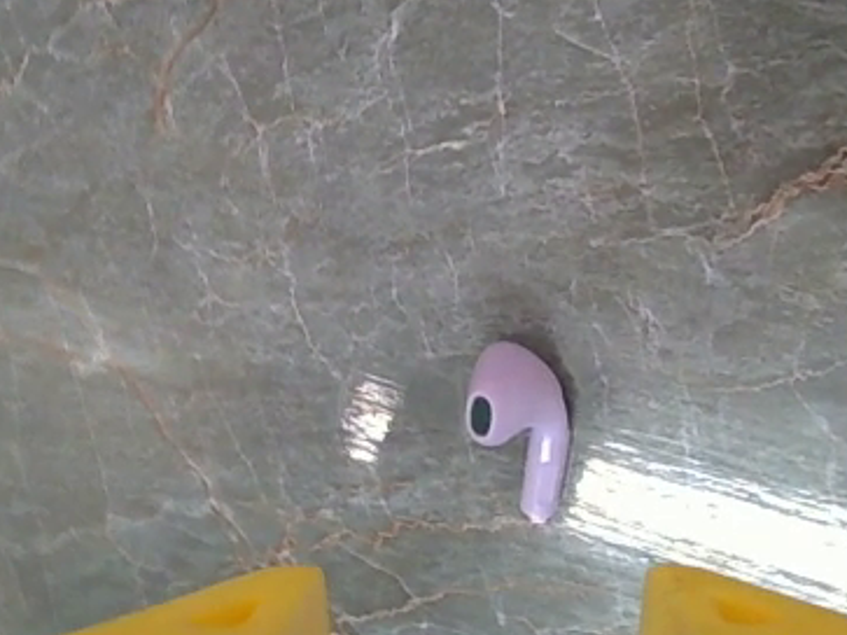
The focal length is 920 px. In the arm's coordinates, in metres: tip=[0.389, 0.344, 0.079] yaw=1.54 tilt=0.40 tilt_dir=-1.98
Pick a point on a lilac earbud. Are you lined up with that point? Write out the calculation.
Lilac earbud: pixel (514, 395)
Spot straight below the gripper: (615, 382)
Error right in the image ≈ -0.012 m
Error up in the image ≈ 0.002 m
Image right, in the arm's axes = (cos(yaw), sin(yaw)) = (cos(1.54), sin(1.54)) = (0.031, 1.000)
Image up, in the arm's axes = (-sin(yaw), cos(yaw)) = (-1.000, 0.031)
Move = error right × image right + error up × image up = -0.012 × (0.031, 1.000) + 0.002 × (-1.000, 0.031) = (-0.002, -0.012) m
Target = tip + move = (0.389, 0.344) + (-0.002, -0.012) = (0.387, 0.332) m
Distance to move = √((-0.002)² + (-0.012)²) = 0.012 m
Lined up (within 0.02 m)? 0.012 < 0.02, so yes
